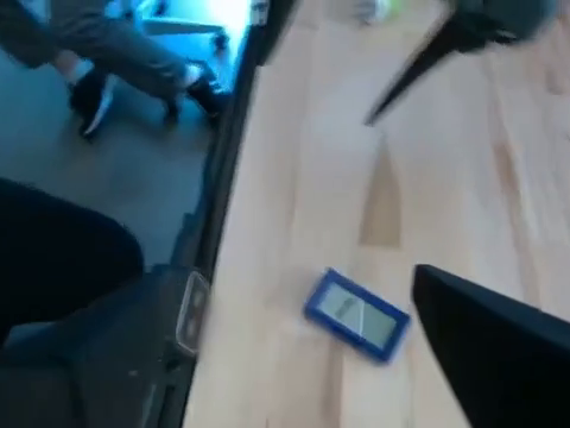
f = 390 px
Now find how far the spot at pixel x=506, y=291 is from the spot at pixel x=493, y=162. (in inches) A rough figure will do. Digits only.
4
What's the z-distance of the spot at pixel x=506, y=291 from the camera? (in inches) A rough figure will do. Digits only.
11
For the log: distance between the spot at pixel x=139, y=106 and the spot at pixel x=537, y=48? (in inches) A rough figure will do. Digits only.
52
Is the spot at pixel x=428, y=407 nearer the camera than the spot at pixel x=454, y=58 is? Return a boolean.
True
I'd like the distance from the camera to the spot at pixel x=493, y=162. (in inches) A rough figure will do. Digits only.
13
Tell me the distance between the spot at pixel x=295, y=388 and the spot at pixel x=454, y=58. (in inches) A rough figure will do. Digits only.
13
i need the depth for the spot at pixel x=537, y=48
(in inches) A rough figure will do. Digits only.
15
